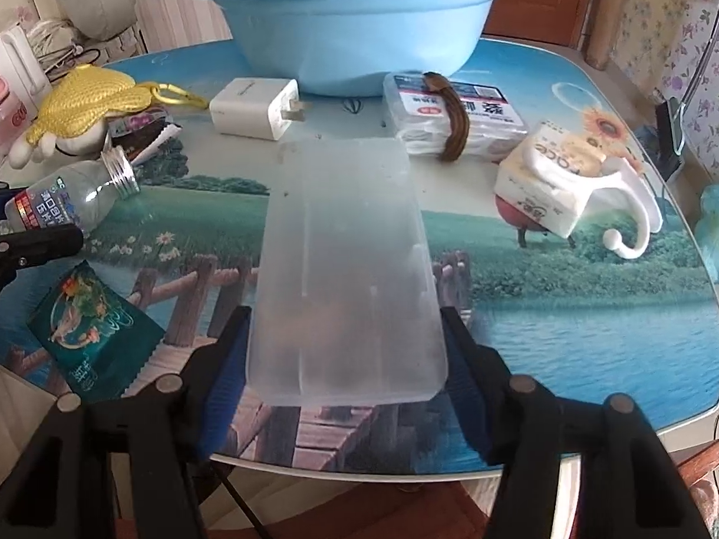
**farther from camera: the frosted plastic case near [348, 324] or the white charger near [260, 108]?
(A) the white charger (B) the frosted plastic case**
(A)

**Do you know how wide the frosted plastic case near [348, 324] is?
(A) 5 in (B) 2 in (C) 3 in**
(B)

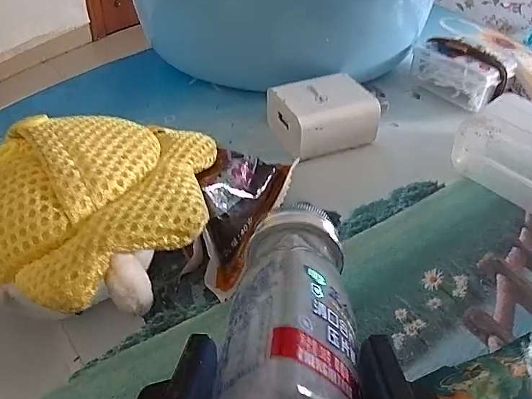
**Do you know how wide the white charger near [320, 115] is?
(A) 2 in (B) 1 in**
(A)

